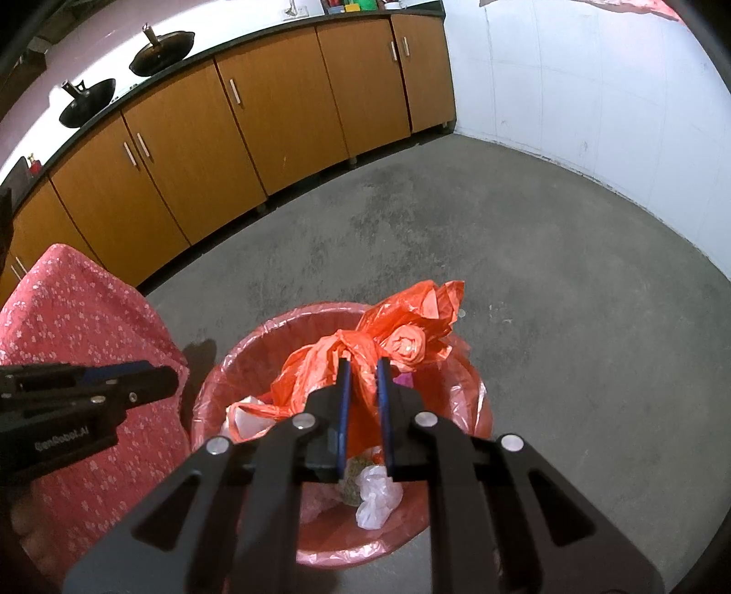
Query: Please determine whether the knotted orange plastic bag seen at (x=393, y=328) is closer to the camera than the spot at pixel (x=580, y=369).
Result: yes
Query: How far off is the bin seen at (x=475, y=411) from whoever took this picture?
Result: roughly 22.0 cm
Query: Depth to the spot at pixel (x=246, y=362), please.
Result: roughly 30.9 cm
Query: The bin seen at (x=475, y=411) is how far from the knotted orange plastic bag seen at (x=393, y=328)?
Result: roughly 14.6 cm
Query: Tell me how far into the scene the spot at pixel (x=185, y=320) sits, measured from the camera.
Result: roughly 78.9 cm
